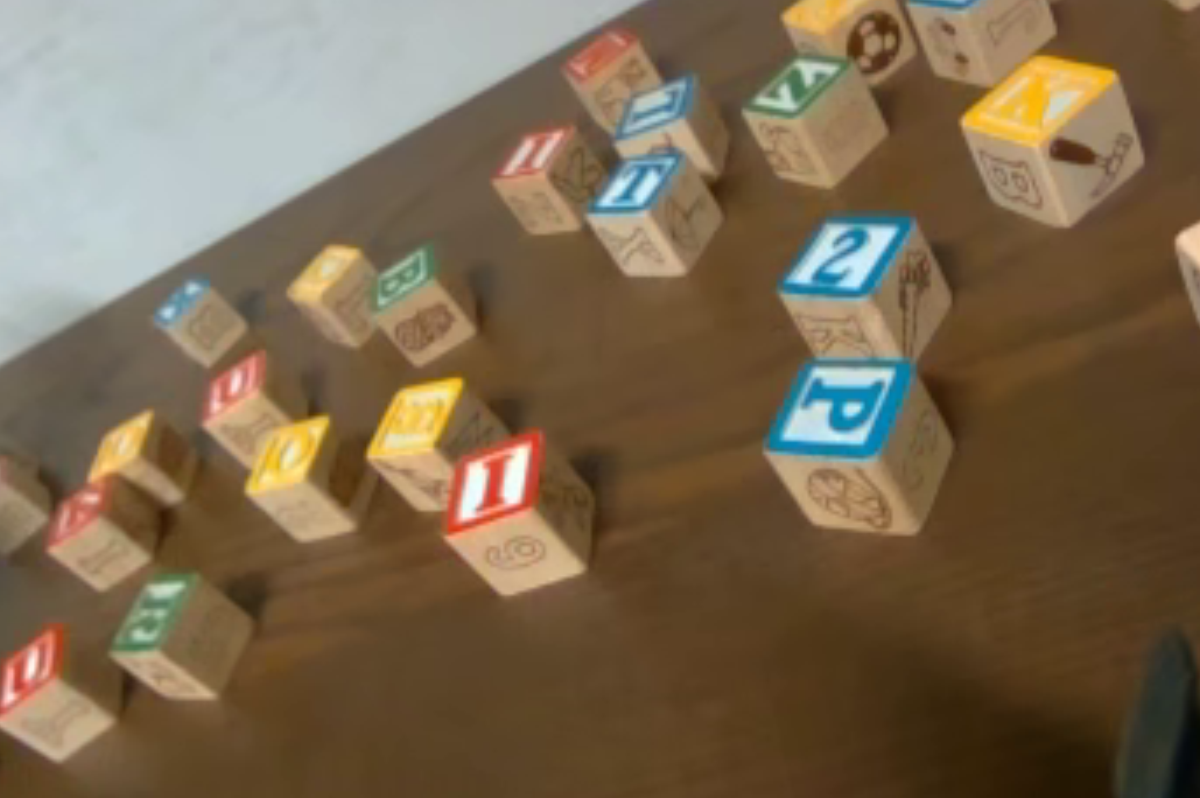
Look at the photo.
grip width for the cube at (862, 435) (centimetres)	4.4
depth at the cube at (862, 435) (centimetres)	25.7
